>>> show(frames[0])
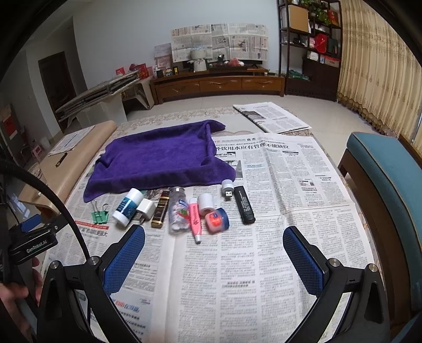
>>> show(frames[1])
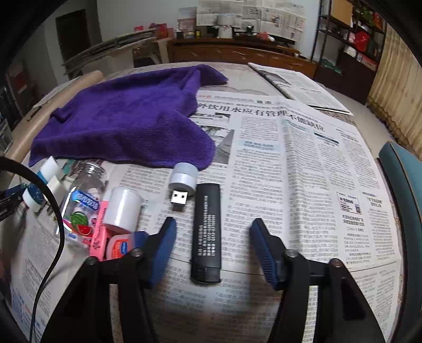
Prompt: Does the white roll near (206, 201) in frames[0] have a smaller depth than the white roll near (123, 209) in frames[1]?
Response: no

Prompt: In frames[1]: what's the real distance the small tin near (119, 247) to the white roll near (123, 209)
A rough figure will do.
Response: 3 cm

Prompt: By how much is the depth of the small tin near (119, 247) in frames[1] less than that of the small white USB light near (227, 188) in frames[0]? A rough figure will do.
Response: 21 cm

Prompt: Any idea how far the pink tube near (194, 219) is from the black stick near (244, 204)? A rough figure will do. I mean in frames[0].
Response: 9 cm

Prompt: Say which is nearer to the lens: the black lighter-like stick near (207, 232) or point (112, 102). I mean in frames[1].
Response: the black lighter-like stick near (207, 232)

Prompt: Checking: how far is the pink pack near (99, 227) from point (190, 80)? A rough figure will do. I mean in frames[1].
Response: 23 cm

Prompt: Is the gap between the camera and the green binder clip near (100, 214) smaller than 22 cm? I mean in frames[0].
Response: no

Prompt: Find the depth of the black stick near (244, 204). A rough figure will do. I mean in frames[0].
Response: 29 cm

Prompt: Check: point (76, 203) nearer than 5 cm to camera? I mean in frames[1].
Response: no

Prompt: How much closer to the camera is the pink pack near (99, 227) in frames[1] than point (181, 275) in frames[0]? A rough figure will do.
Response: 11 cm

